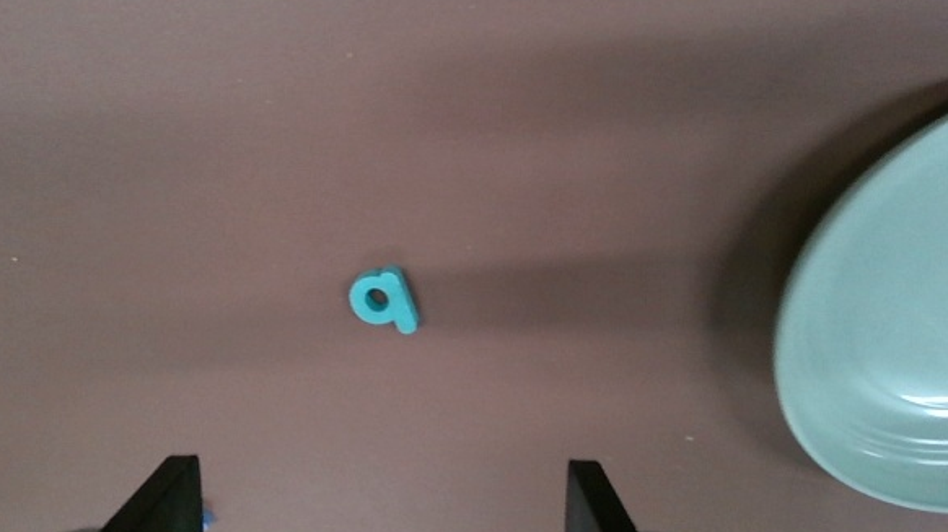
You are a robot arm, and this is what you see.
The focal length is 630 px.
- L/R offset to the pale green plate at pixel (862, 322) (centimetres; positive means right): +19.5
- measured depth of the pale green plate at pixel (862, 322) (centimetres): 26.4
